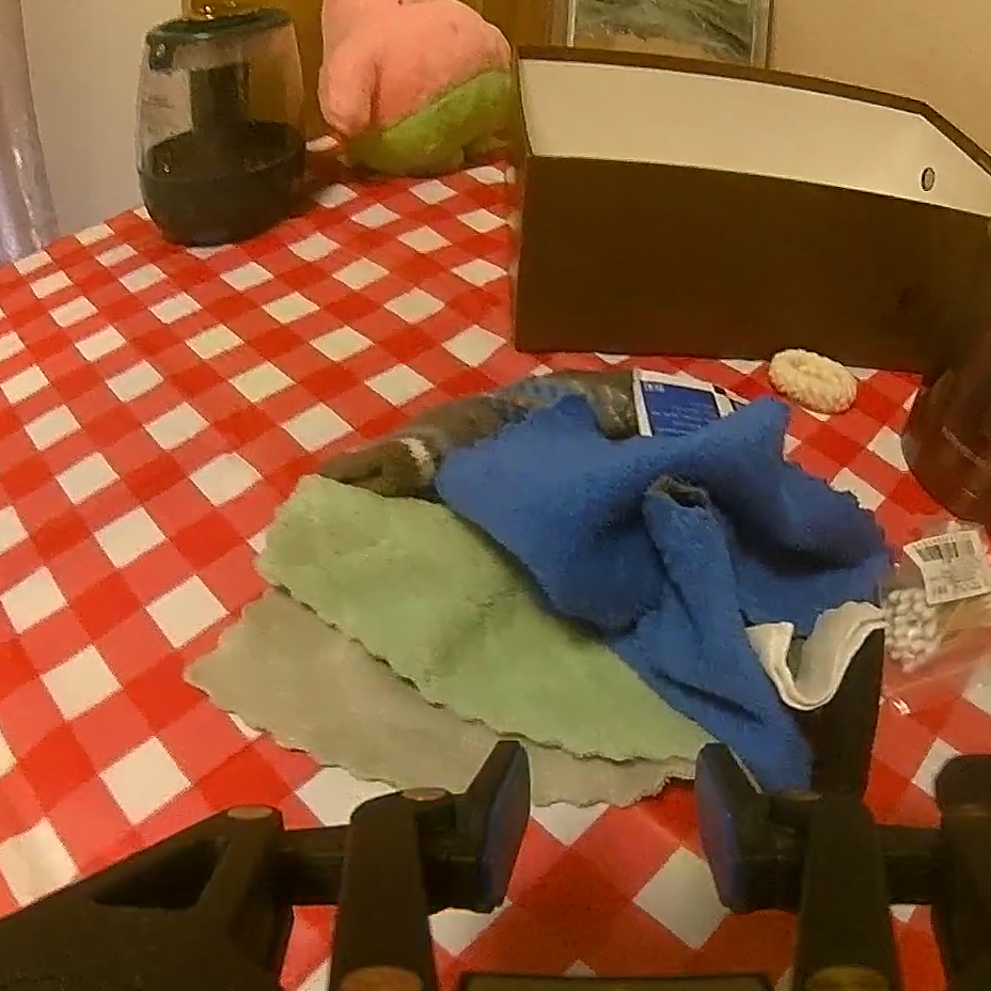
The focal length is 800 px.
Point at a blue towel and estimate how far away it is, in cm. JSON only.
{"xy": [658, 541], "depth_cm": 25.0}
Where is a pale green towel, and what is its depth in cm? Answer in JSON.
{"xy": [391, 570], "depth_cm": 27.9}
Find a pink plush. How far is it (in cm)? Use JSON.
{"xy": [397, 45], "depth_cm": 47.5}
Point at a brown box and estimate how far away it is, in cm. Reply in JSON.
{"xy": [700, 209], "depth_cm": 37.1}
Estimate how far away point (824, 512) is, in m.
0.32
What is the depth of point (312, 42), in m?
0.52
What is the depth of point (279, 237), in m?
0.49
